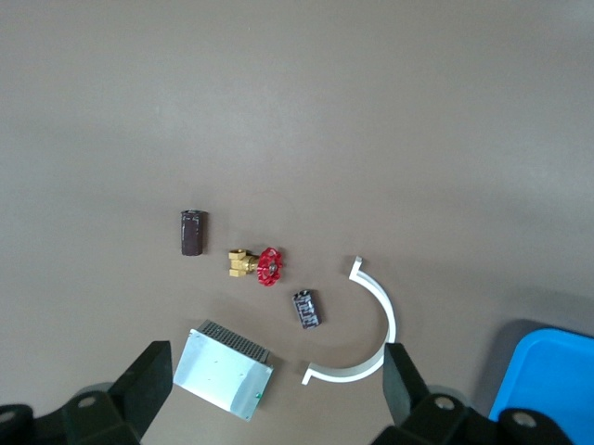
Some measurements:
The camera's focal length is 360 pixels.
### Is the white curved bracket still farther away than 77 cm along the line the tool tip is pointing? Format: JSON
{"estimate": false}

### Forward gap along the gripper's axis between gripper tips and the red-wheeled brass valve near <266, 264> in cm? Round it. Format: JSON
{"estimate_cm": 30}

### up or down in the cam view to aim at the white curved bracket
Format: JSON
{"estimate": "down"}

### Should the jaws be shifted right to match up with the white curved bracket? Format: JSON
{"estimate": true}

